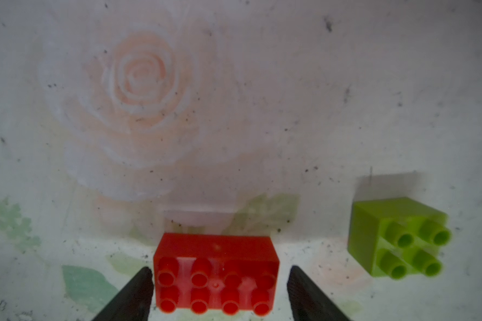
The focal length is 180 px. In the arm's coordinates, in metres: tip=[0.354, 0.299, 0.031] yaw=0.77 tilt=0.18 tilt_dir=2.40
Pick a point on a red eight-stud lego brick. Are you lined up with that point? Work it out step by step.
Red eight-stud lego brick: pixel (215, 271)
Spot straight below the gripper: (221, 274)
Offset right in the image ≈ -0.003 m
Offset up in the image ≈ 0.004 m
Image right, in the arm's axes = (cos(yaw), sin(yaw)) = (cos(0.77), sin(0.77)) = (0.718, 0.696)
Image up, in the arm's axes = (-sin(yaw), cos(yaw)) = (-0.696, 0.718)
Move = offset right · image right + offset up · image up = -0.003 · (0.718, 0.696) + 0.004 · (-0.696, 0.718) = (-0.005, 0.001) m
Goal = tip + move = (0.354, 0.299) + (-0.005, 0.001) = (0.349, 0.300) m
Distance to move = √((-0.005)² + 0.001²) = 0.005 m
Lined up (within 0.02 m)? 0.005 < 0.02, so yes
